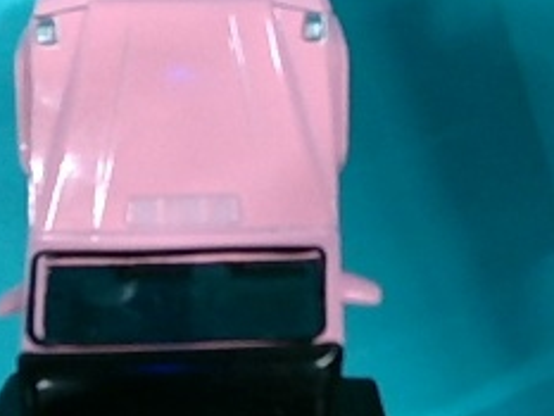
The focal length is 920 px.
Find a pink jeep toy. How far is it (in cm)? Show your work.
Pixel: (181, 77)
Edges: (20, 154), (346, 145)
Size in the image = sqrt((346 - 20)^2 + (154 - 145)^2) = 326 px
Real size ≈ 5.1 cm
Depth = focal length * real size / size in the image = 920 * 5.1 / 326 = 14.4 cm
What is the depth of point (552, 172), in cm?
21.2
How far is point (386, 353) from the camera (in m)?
0.223
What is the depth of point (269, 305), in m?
0.138
